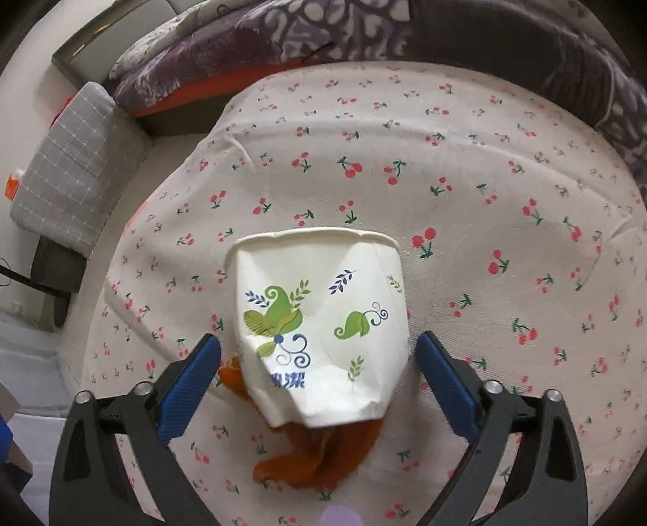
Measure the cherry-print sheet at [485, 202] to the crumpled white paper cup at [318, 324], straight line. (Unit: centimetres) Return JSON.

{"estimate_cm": 11.5}

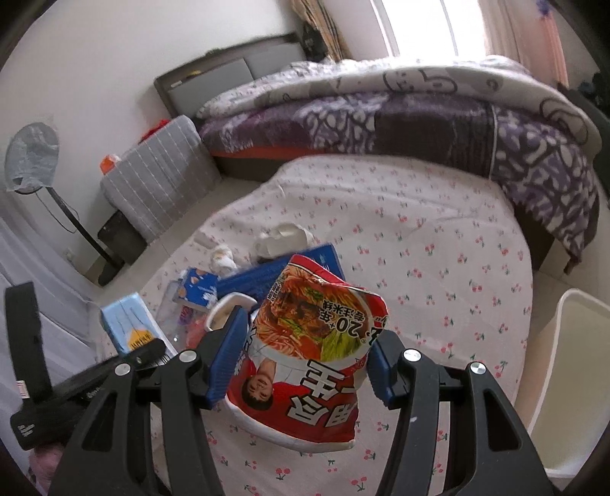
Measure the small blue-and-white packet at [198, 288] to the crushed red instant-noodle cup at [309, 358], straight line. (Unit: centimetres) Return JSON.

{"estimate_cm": 25.7}

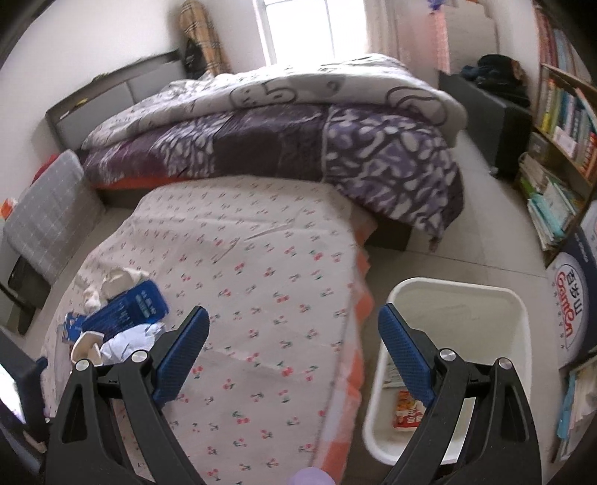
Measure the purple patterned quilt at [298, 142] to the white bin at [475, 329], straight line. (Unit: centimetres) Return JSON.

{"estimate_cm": 47.1}

